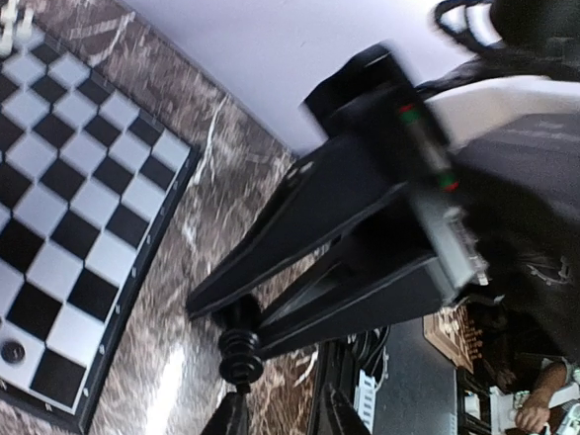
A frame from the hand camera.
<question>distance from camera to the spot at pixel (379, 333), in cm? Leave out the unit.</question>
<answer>47.7</answer>
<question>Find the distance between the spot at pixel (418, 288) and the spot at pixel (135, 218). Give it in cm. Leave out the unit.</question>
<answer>22.2</answer>
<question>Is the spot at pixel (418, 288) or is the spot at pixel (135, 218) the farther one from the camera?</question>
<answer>spot at pixel (135, 218)</answer>
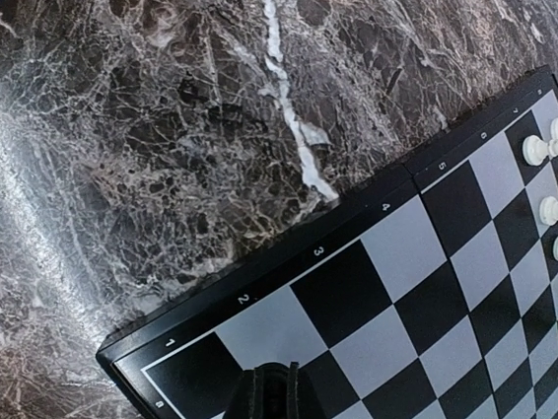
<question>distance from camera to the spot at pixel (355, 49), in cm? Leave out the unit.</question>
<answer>13.9</answer>
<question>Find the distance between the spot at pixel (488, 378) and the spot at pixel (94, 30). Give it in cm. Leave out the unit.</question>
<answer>25.6</answer>
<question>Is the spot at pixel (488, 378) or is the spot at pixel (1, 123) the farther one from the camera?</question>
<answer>spot at pixel (488, 378)</answer>
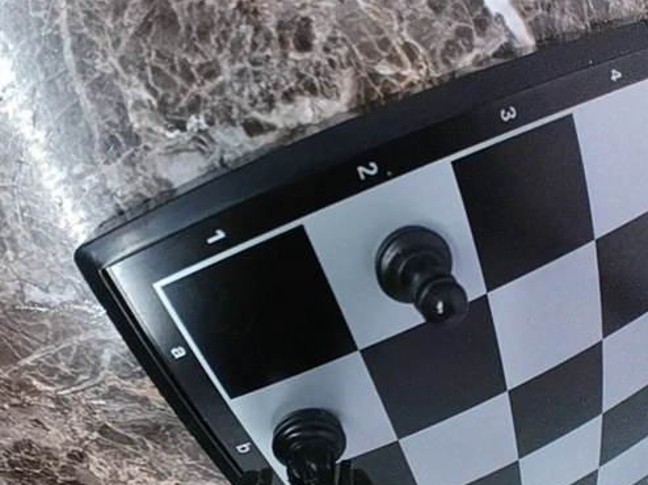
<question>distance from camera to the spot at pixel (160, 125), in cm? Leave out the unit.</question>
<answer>9.1</answer>
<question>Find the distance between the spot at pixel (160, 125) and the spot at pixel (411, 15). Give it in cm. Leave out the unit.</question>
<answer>6.0</answer>
